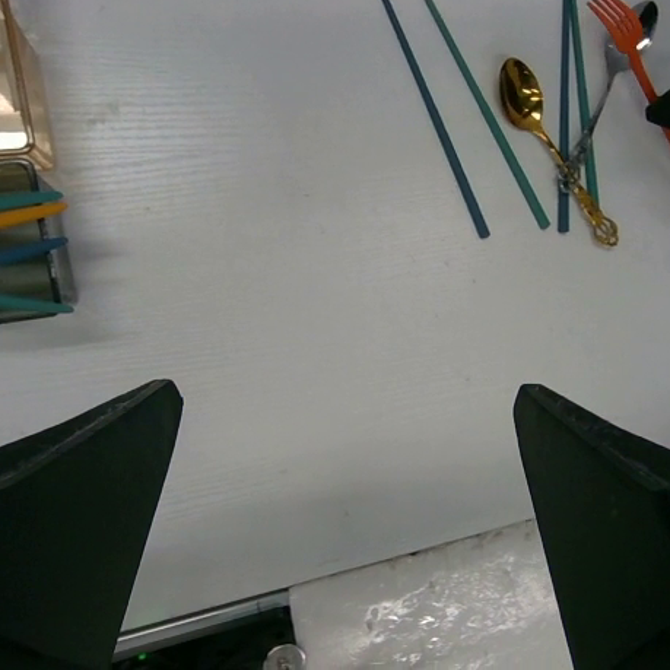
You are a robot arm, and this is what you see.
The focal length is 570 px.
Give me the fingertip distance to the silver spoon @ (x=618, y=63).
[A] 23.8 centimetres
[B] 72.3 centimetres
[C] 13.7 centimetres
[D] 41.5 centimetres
[D] 41.5 centimetres
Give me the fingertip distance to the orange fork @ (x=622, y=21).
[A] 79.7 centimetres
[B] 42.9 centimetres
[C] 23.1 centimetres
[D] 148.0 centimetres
[B] 42.9 centimetres
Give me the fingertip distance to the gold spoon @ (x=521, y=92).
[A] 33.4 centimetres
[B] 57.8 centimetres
[A] 33.4 centimetres
